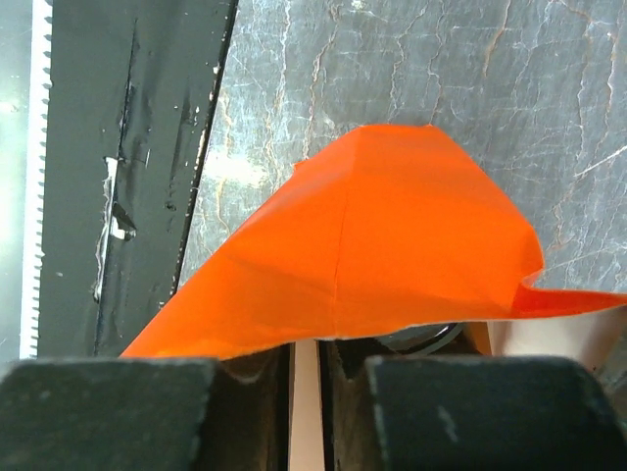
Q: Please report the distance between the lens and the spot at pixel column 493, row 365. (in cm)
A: around 3 cm
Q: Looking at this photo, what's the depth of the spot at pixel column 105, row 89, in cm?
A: around 28 cm
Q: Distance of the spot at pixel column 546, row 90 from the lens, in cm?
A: around 28 cm
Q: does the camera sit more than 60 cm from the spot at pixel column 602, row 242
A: no
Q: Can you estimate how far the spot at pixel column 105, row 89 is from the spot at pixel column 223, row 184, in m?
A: around 0.11 m
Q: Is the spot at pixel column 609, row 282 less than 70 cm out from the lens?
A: yes
